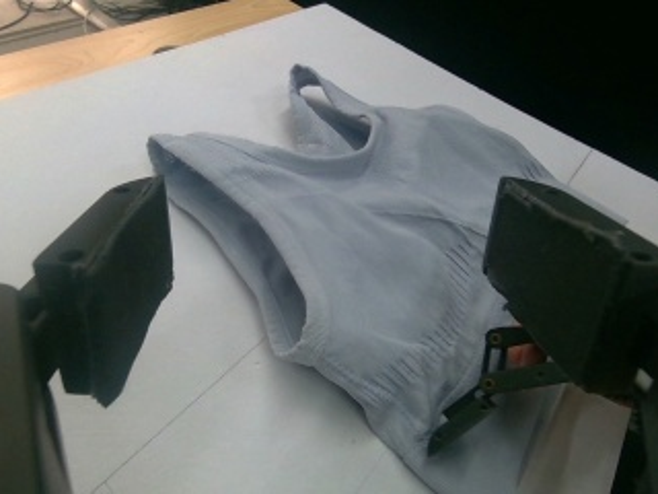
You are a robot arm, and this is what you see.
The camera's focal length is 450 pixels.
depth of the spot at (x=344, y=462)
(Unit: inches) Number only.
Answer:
9.3
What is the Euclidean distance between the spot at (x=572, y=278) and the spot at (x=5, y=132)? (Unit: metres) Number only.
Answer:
0.391
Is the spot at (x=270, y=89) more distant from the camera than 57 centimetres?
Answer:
no
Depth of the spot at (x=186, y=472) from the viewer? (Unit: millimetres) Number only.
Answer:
212
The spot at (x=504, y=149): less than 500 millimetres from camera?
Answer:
yes
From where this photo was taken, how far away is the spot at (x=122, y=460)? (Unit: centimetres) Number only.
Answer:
20.8
